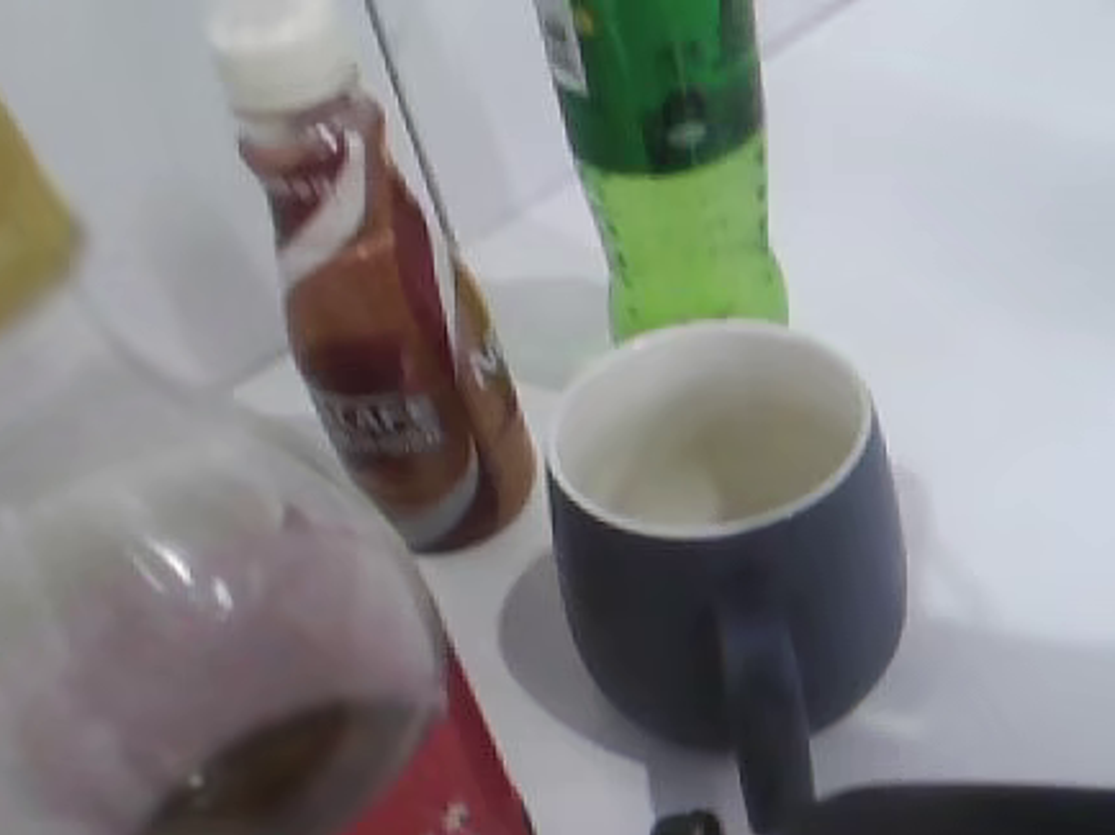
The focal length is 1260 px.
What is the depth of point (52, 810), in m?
0.135
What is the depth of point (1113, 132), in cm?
51.8
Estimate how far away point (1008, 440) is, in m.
0.404
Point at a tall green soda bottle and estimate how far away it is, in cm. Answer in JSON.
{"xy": [664, 155], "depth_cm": 38.0}
